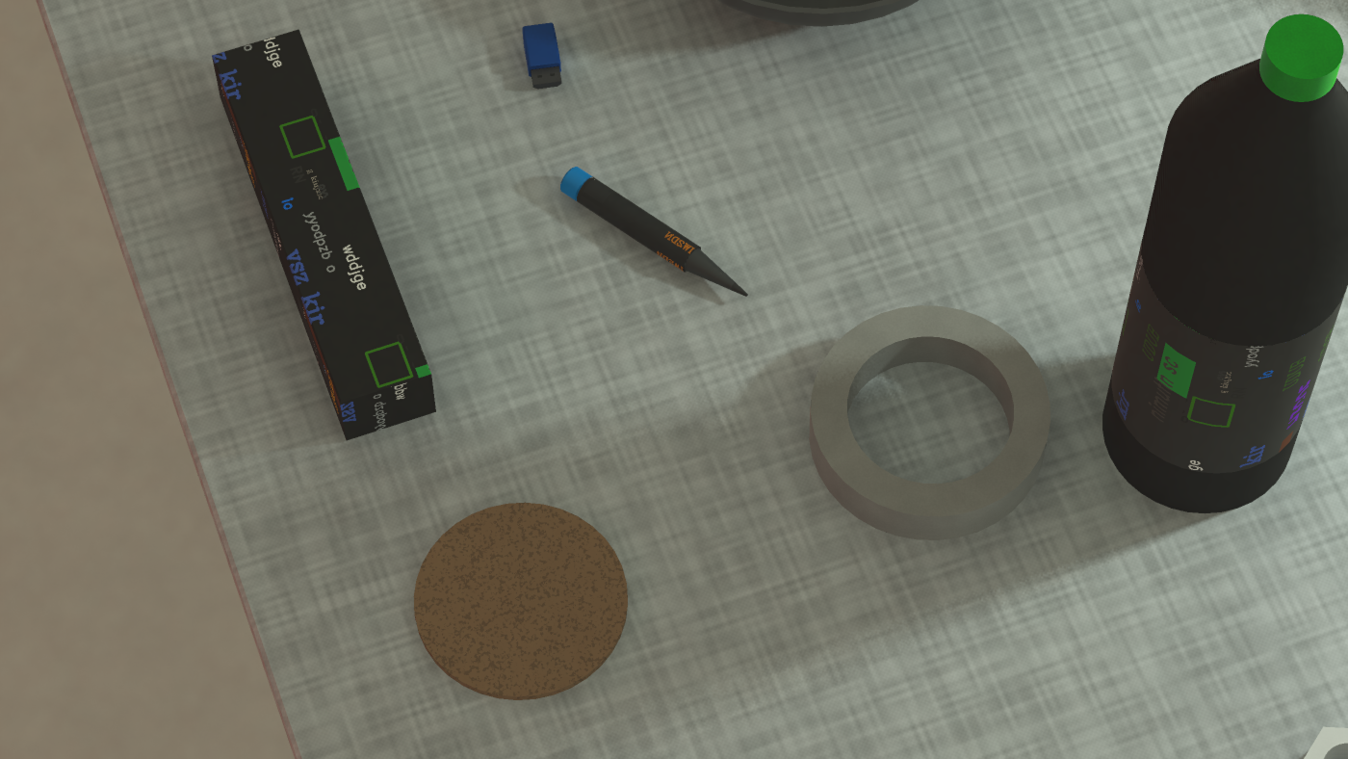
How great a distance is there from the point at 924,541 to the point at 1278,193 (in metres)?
0.285

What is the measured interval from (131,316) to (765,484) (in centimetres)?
116.0

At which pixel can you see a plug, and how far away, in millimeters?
(542, 55), 1708 millimeters

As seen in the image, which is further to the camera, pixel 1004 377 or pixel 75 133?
pixel 75 133

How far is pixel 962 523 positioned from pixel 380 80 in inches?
14.49

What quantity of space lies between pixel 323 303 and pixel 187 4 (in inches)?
8.32

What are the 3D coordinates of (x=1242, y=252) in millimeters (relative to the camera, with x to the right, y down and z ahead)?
(227, -50, 1403)

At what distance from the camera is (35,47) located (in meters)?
2.788

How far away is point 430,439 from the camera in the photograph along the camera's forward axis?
5.308 feet

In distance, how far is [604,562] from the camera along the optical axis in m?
1.583

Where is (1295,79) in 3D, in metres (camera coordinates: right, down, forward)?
(0.237, -0.114, 1.343)

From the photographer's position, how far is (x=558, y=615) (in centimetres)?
157.1

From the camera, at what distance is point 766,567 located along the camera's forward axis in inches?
62.47

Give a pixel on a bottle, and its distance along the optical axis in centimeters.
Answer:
(1235, 277), 142.0 centimeters

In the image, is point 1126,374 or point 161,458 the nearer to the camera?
point 1126,374

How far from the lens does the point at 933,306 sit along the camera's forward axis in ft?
5.330

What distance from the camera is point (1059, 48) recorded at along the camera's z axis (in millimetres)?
1723

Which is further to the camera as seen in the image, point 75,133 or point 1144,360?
point 75,133

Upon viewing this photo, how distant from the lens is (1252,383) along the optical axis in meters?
1.493
